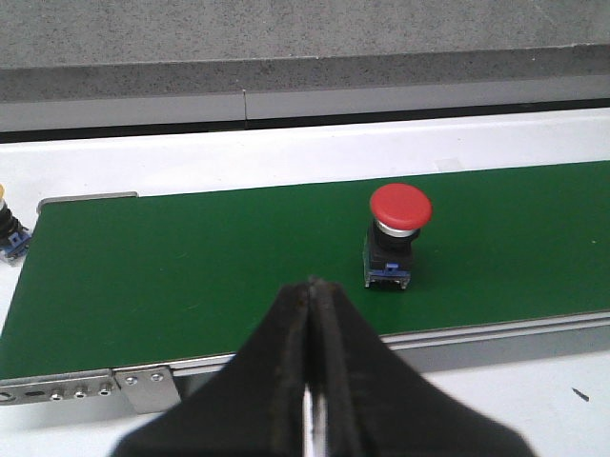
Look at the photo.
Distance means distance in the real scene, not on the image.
dist the spot at pixel (428, 314) to the spot at pixel (568, 431) = 13.7 centimetres
the spot at pixel (561, 371) vs the spot at pixel (490, 159) nearer = the spot at pixel (561, 371)
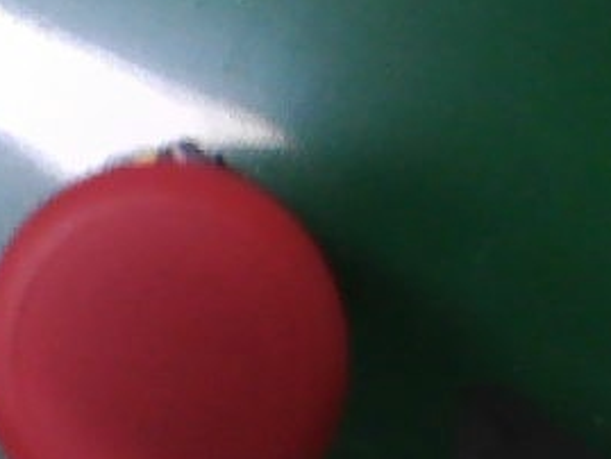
dist the spot at pixel (264, 328) to the spot at pixel (387, 148) = 7.1 centimetres
the spot at pixel (264, 328) vs the spot at pixel (39, 107) nearer = the spot at pixel (264, 328)
